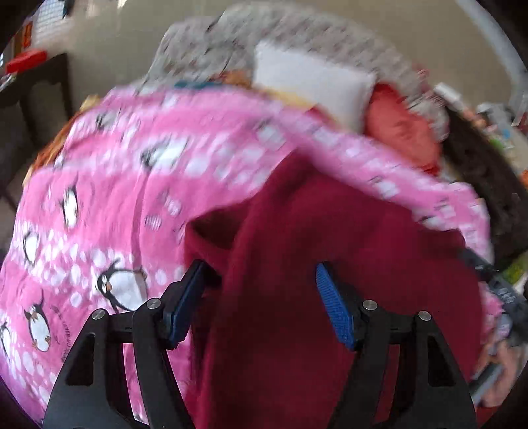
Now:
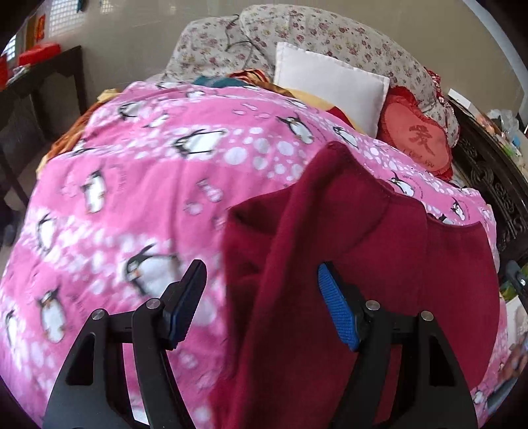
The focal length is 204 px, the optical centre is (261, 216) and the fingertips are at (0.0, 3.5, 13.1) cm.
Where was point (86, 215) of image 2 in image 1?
[64, 230]
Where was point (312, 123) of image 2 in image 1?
[283, 126]
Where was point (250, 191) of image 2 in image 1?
[210, 202]
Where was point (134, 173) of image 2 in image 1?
[103, 188]
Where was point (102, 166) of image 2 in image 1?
[76, 182]
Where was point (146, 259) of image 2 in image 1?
[114, 273]
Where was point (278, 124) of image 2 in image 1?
[244, 131]
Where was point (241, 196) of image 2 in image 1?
[200, 208]
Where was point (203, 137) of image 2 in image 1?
[168, 149]
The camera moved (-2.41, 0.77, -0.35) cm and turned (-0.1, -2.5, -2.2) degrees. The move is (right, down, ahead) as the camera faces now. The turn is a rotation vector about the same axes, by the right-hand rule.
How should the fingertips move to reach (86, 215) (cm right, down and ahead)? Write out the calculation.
In image 1: (64, 230)
Lens distortion: too large to triangulate
Estimated depth ≈ 14.5 cm
Right of the camera ≈ -17.2 cm
Down from the camera ≈ -0.1 cm
From the fingertips = (right, down, depth) − fingertips = (-17.2, -0.1, 14.5) − (0.0, 3.5, 13.1) = (-17.2, -3.6, 1.4) cm
Between the fingers? no
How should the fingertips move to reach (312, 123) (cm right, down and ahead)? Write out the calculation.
In image 1: (283, 126)
Lens distortion: too large to triangulate
Estimated depth ≈ 25.4 cm
Right of the camera ≈ 7.1 cm
Down from the camera ≈ -12.8 cm
From the fingertips = (right, down, depth) − fingertips = (7.1, -12.8, 25.4) − (0.0, 3.5, 13.1) = (7.1, -16.3, 12.3) cm
Between the fingers? no
